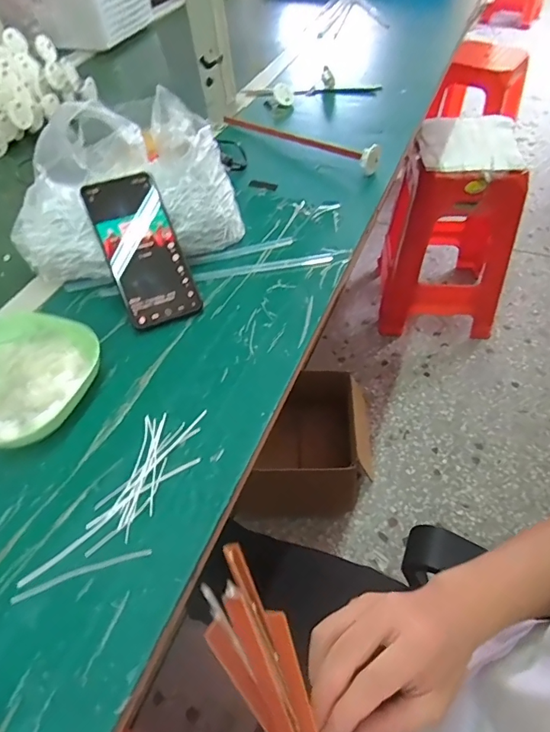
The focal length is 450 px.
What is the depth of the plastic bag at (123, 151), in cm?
53.8
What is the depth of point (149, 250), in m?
0.477
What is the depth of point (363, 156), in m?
0.684
